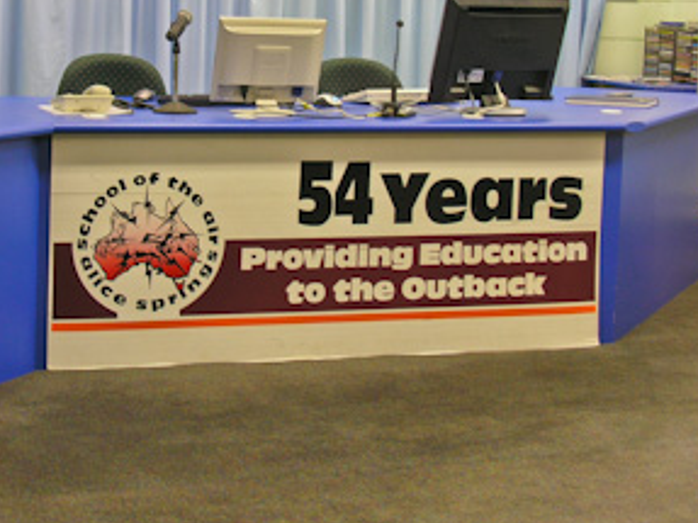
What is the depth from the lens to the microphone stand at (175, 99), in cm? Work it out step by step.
Edges: (172, 42), (189, 115)
True size parallel to the image plane ~ 26.0 cm
Size in the image = sqrt((189 - 172)**2 + (115 - 42)**2) = 75 px
Focal length ~ 1300 px
Depth = focal length * true size / size in the image = 1300 * 26.0 / 75 = 450.7 cm
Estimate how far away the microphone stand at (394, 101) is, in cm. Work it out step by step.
Edges: (396, 19), (404, 116)
True size parallel to the image plane ~ 34.4 cm
Size in the image = sqrt((404 - 396)**2 + (116 - 19)**2) = 97 px
Depth = focal length * true size / size in the image = 1300 * 34.4 / 97 = 461.0 cm
